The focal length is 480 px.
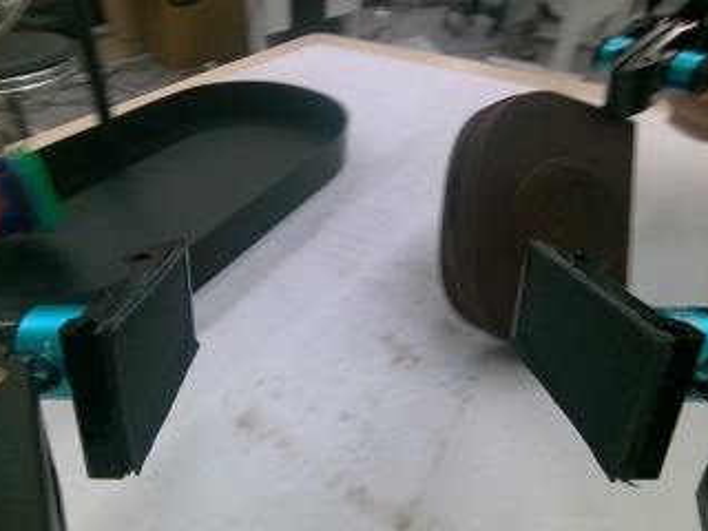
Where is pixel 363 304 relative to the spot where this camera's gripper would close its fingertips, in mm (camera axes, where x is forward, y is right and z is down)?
(134, 5, 12)

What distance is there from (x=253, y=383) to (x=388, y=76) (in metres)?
0.42

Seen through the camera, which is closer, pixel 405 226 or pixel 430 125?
pixel 405 226

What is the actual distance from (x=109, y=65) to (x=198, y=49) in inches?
19.06

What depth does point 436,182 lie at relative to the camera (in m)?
0.35

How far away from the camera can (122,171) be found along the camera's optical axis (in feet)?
1.10

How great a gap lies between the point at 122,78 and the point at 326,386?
254.6 cm

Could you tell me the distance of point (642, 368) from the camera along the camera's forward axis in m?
0.07

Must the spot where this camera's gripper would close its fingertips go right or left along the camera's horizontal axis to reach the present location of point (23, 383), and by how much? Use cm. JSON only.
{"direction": "left", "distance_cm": 4.4}

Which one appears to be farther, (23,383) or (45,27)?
(45,27)

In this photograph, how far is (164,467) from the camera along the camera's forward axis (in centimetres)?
17.3

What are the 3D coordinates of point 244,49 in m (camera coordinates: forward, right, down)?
(2.538, -0.592, -1.162)

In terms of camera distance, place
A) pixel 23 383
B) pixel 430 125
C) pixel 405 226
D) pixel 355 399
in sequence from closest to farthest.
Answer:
pixel 23 383
pixel 355 399
pixel 405 226
pixel 430 125

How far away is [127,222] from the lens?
0.29 metres

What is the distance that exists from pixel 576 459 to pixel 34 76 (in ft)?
3.60

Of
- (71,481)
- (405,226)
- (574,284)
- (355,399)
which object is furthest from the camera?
(405,226)

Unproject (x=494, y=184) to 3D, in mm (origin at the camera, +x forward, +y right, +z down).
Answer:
(200, 56, -33)

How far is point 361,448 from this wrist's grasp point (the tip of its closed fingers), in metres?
0.10

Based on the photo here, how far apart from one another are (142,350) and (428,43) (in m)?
2.19

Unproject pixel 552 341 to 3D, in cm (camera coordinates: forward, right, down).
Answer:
(9.8, 3.9, 1.5)

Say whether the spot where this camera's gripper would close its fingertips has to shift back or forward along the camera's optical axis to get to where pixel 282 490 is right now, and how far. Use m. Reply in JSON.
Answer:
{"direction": "forward", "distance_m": 0.057}

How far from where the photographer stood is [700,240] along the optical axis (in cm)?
31.2

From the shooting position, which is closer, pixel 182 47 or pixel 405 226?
pixel 405 226

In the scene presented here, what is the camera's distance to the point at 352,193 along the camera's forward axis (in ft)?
1.09

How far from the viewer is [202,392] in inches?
7.84

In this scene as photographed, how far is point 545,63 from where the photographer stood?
8.763 feet
